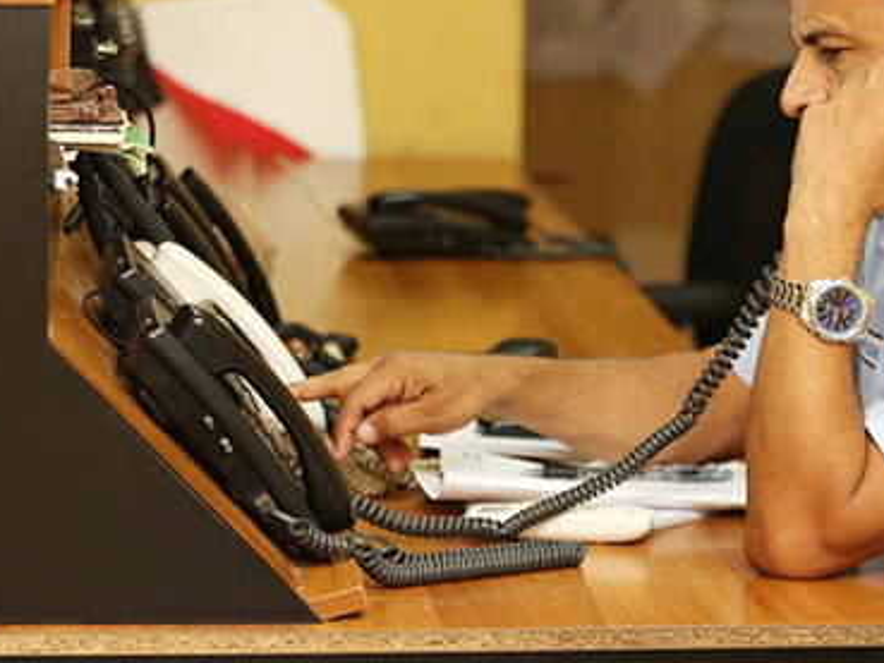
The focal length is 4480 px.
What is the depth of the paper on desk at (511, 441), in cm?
329.0
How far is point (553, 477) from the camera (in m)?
3.16
